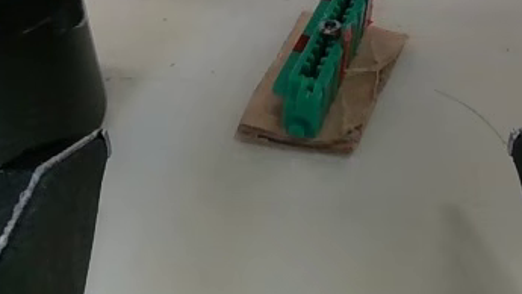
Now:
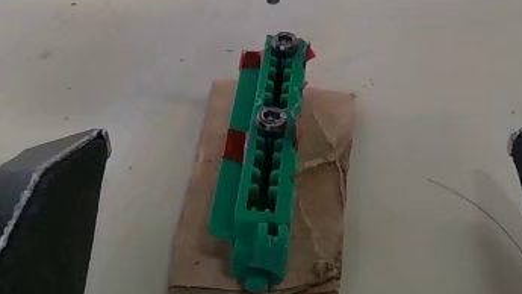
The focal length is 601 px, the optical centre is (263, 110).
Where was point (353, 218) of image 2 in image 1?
[372, 111]
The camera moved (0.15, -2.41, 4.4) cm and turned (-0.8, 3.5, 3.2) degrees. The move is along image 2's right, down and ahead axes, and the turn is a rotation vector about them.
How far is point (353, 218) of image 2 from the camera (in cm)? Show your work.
Match in image 1: (372, 111)
Lens distortion: small
With the camera's turn undone = (372, 111) rotated by (0.8, -3.5, -3.2) degrees = (334, 98)
Parallax in y = 98 - 218 = -120 px
Pixels from centre = 98 - 110 = -12 px
Depth = (focal length * move down - pixels from centre * move ahead) / parallax = (601 * (-2.41) - (-12) * 4.4) / (-120) = (-1448.41 - (-52.8)) / (-120) = -1395.61 / (-120) = 11.6 cm
